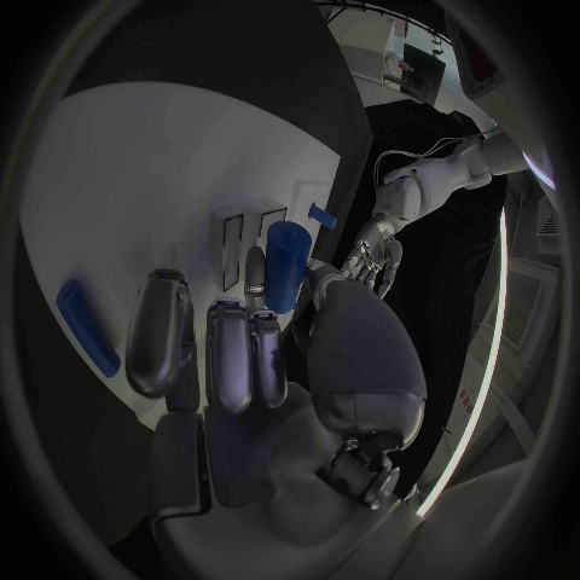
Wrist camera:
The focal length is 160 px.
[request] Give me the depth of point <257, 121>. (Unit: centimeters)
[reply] 9.4
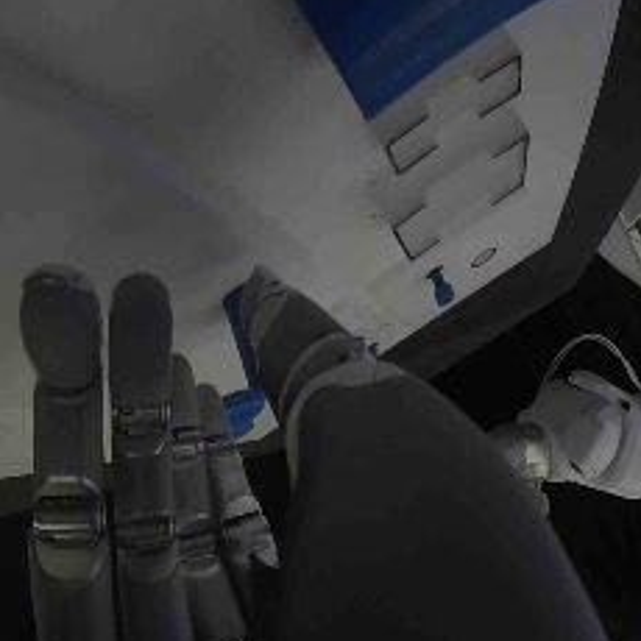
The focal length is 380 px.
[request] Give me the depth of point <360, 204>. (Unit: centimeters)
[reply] 16.3
